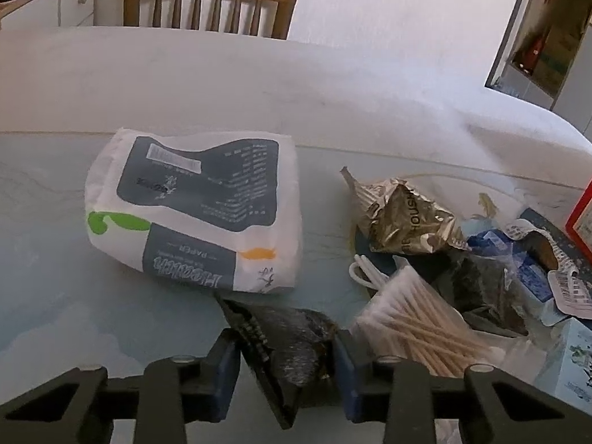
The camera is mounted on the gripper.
Is the white tissue pack narrow enough to fit between the fingers when they open to 15 centimeters?
1: Yes 2: No
1
To end up at the black snack packet, does the white tissue pack have to move farther from the camera or closer to it?
1: farther 2: closer
2
As seen in the frame, should the black snack packet be carried up or down to reach the white tissue pack?
1: down 2: up
2
Seen from the wrist camera, is moving the black snack packet toward the white tissue pack a move to the right or to the left?
1: left 2: right
1
